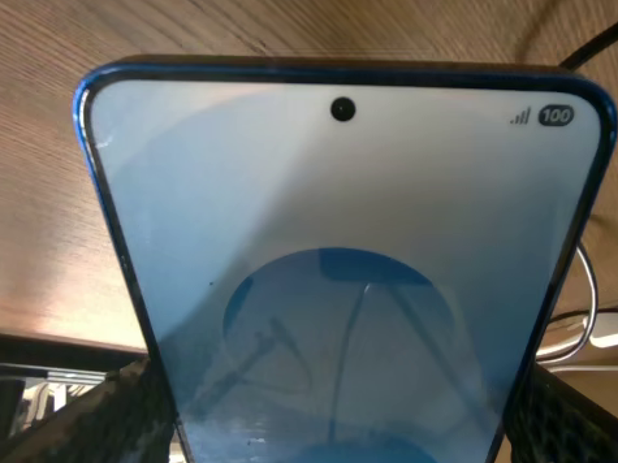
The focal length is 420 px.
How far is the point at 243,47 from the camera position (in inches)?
5.31

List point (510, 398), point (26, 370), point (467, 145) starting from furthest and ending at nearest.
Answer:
point (26, 370)
point (510, 398)
point (467, 145)

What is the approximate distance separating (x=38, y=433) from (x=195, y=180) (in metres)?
0.04

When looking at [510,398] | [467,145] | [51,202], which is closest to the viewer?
[467,145]

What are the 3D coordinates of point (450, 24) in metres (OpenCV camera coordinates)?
(0.044, -0.065, 0.128)

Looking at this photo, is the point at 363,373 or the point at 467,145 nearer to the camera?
the point at 467,145

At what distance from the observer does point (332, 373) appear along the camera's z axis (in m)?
0.08

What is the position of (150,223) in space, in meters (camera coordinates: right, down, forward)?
(-0.026, -0.001, 0.072)

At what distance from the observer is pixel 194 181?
0.07m

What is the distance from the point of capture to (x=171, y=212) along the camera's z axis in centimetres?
7.1

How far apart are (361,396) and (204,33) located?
11.2cm

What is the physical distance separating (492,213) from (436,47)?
9.3 centimetres

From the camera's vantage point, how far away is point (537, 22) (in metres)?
0.13

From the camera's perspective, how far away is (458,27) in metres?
0.13

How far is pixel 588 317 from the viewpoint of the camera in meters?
0.39

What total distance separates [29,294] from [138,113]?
277 mm

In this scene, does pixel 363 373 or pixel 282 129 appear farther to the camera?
pixel 363 373

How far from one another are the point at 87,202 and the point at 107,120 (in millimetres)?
154

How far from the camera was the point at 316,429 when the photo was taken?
93 mm

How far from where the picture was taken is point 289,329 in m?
0.08

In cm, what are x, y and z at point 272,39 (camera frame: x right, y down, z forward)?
(-1.1, -6.0, 13.2)

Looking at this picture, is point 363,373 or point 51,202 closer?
point 363,373
